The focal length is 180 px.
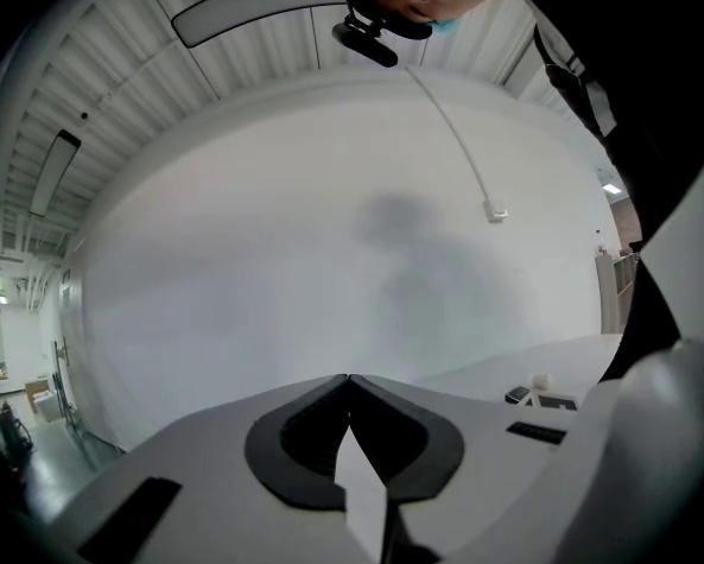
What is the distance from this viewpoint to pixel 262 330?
59.2cm

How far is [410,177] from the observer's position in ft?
2.097

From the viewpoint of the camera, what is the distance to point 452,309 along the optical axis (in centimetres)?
59.3

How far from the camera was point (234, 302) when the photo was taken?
60.3cm

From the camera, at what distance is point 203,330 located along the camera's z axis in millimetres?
591

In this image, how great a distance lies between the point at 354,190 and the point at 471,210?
1.576ft

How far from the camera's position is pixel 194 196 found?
0.651m

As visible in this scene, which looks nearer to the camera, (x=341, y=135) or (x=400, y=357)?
(x=400, y=357)

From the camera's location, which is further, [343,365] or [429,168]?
[429,168]

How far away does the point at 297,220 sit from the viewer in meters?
0.628

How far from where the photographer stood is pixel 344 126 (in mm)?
670

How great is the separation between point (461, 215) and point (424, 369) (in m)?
0.604

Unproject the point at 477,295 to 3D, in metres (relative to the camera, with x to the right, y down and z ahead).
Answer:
(0.475, 0.047, 0.596)

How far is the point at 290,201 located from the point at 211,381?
805 mm

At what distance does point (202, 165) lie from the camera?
669 mm

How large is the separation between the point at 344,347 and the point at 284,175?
27.99 inches

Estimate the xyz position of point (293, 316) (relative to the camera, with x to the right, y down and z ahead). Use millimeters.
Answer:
(-202, 119, 597)

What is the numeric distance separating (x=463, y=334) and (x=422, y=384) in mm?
238

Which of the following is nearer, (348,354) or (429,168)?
(348,354)

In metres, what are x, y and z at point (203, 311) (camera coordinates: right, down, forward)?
(-0.603, 0.118, 0.599)

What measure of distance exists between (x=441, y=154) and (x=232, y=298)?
1.053 metres
